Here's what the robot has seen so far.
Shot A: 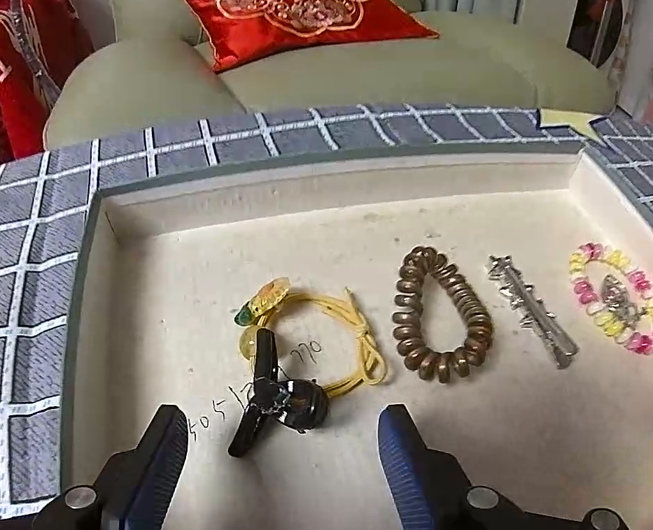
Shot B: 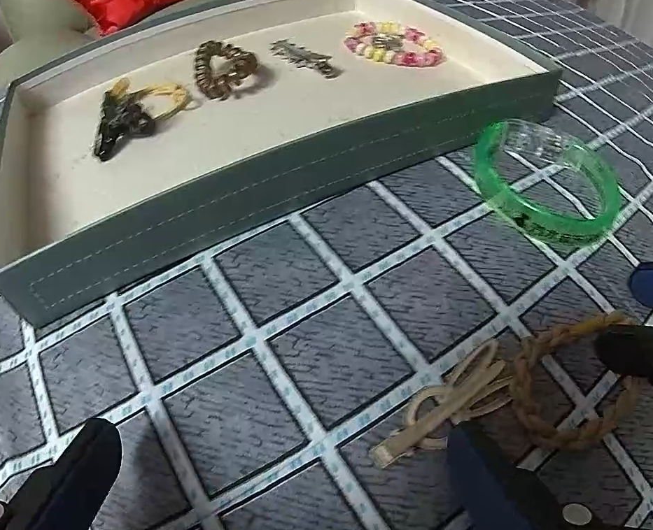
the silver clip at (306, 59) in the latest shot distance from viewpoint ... 248 millimetres
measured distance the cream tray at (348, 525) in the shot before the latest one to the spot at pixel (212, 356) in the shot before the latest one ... 81 millimetres
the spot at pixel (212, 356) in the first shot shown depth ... 159 millimetres
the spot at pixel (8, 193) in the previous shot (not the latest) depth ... 227 millimetres
